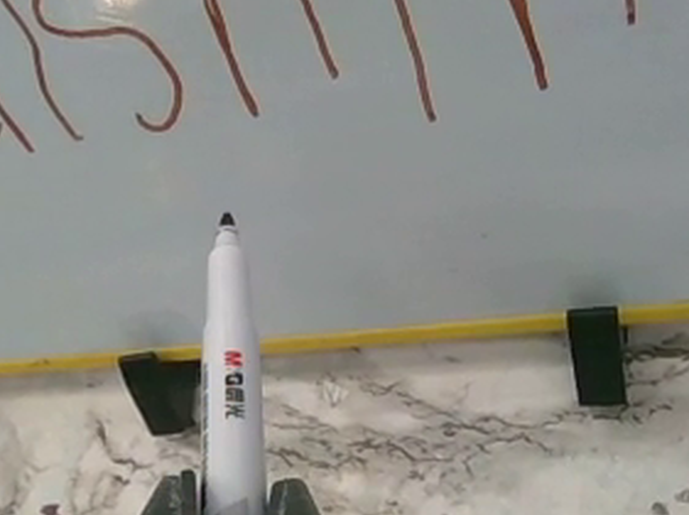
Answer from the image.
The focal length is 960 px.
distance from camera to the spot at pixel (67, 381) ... 35.6 centimetres.
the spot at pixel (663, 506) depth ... 25.8 centimetres.
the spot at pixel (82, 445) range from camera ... 34.1 centimetres.
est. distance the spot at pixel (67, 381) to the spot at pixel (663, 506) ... 21.5 centimetres.
